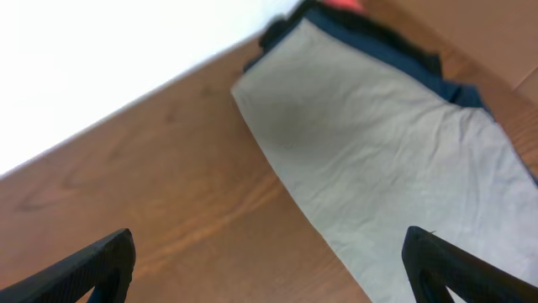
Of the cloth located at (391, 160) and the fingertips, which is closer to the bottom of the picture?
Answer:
the fingertips
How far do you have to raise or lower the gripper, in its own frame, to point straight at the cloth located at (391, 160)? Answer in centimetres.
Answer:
down 11.8
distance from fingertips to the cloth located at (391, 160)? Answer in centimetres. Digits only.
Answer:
38.0
